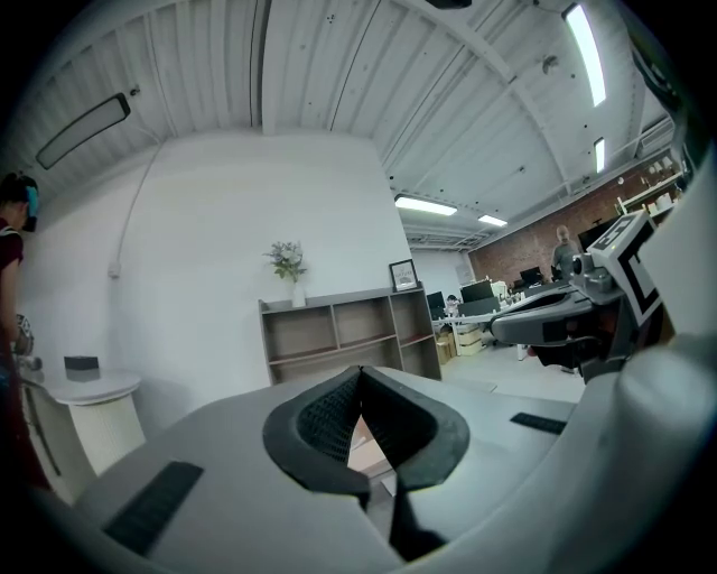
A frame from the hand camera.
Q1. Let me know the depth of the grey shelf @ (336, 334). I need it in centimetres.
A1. Looks like 76.3 cm.

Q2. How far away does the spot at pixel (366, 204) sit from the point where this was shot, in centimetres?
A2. Roughly 119.8 cm from the viewpoint.

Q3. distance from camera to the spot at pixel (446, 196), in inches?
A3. Approximately 115.7 in.

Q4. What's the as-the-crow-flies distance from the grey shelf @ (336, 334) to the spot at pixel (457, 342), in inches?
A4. That's roughly 135.0 in.

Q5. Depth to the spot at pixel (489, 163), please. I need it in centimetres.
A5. Close to 201.7 cm.

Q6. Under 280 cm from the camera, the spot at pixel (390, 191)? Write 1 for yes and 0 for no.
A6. 1

